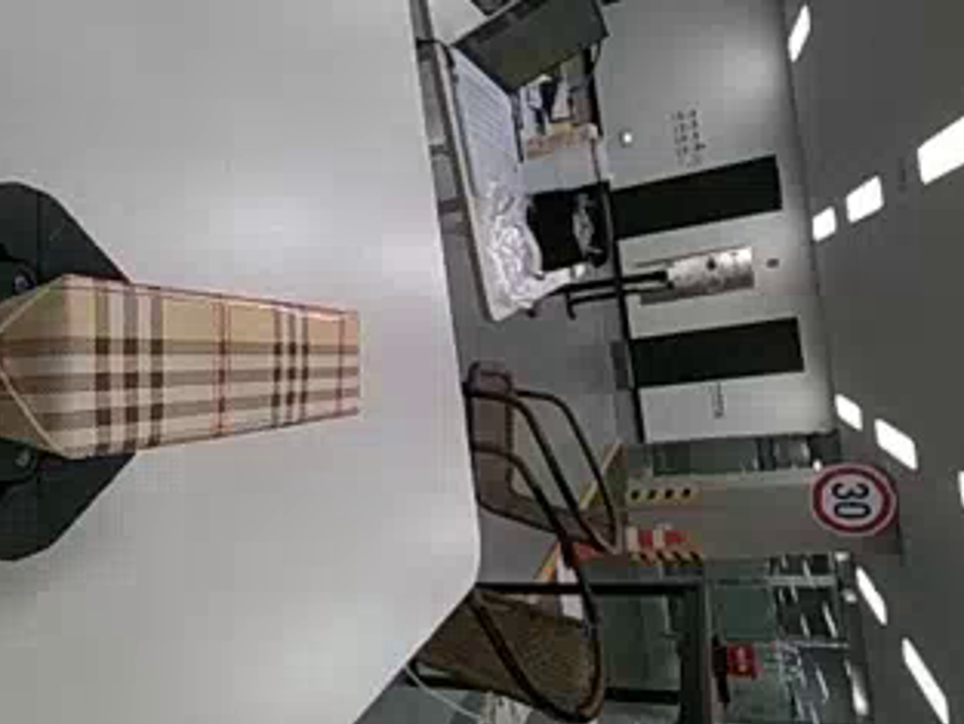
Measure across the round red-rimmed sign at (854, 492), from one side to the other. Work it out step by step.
Physical size ≈ 42.9 cm
Edge pixels: (854, 466), (854, 534)
Size in the image = 534 − 466 = 68 px
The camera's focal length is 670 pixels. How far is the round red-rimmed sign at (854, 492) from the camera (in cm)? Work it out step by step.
Distance = focal length × physical size ÷ size in the image = 670 × 42.9 ÷ 68 = 422.7 cm
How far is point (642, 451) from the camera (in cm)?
1009.7
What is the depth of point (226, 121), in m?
0.353
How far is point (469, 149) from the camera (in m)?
1.097
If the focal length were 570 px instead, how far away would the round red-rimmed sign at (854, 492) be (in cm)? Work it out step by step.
Distance = focal length × physical size ÷ size in the image = 570 × 42.9 ÷ 68 = 359.6 cm
